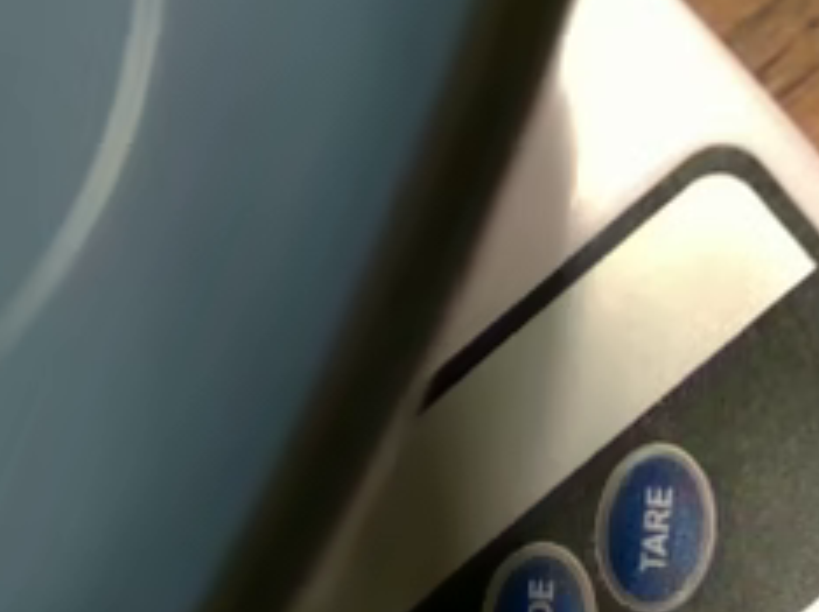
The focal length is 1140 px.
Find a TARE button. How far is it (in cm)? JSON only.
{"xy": [656, 515], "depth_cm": 10.6}
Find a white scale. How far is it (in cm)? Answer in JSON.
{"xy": [701, 323], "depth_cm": 10.5}
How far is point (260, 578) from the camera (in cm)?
10.5
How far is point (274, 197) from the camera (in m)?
0.10
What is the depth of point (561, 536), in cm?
10.6
